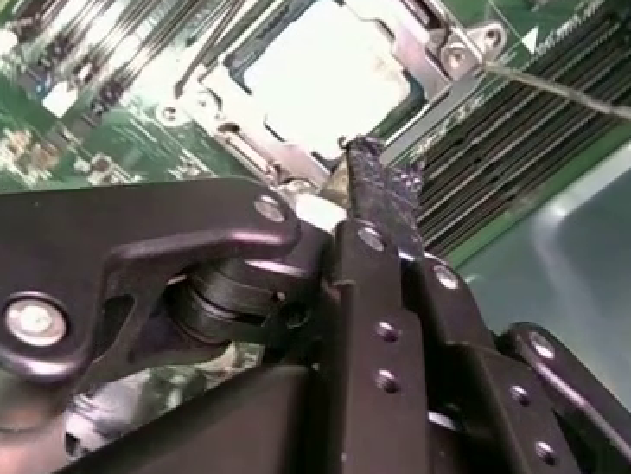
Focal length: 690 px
1. What's the depth of the spot at pixel [92, 0] in this frame (cm)? Number only.
20.9
2. How far from the camera would you say the spot at pixel [40, 326] is (cm)? Number only.
7.0
3. Distance of the spot at pixel [446, 9] from the lens (cm)? Number only.
21.4
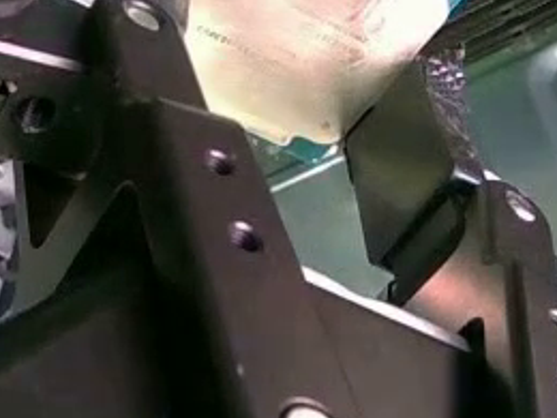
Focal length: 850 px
4. What's the depth of the spot at pixel [540, 416] in this frame (cm)? Number only.
8.2
5. How far from the camera would you say the spot at pixel [339, 54] is (cm)? Number only.
14.7
6. Distance of the spot at pixel [271, 286] from the lens (cm)? Number only.
7.6
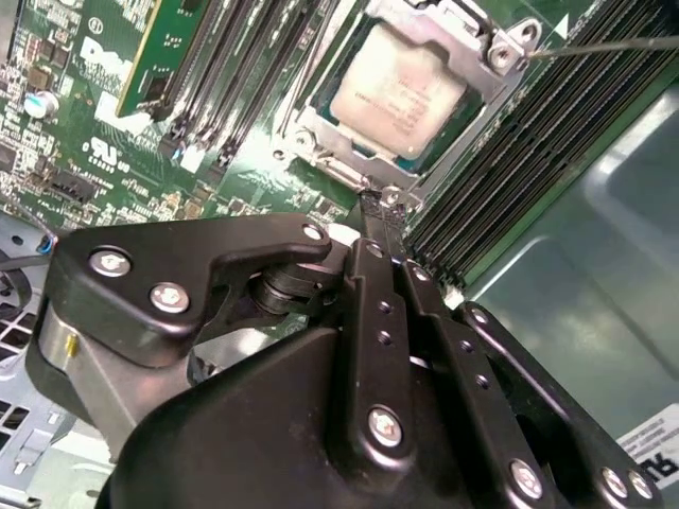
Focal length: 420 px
7. What's the depth of the cpu cover near [329, 158] in this frame (cm)? Number only.
17.9
8. How far from the camera would you say the spot at pixel [250, 155] is (cm)? Number only.
18.3
9. Distance of the spot at pixel [142, 315] from the lens (cm)? Number only.
6.5
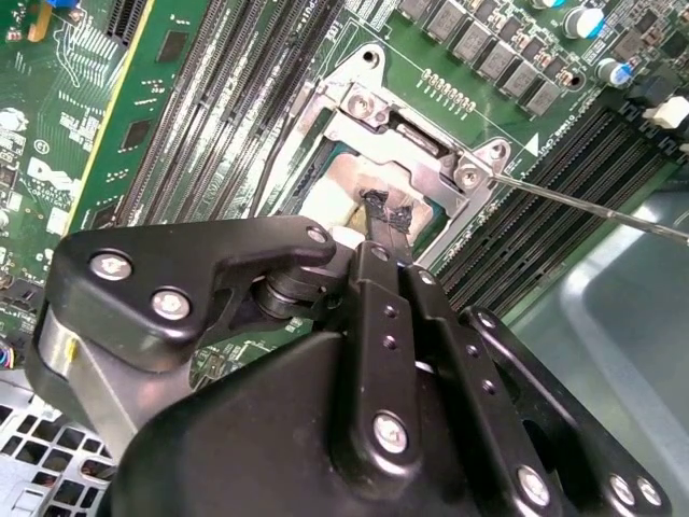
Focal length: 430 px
10. What's the depth of the cpu near [341, 185] in this frame (cm)? Number only.
15.2
11. How far from the camera would you say the spot at pixel [239, 391] is (cm)? Number only.
6.6
12. Distance of the spot at pixel [248, 254] from the lens (cm)? Number only.
9.2
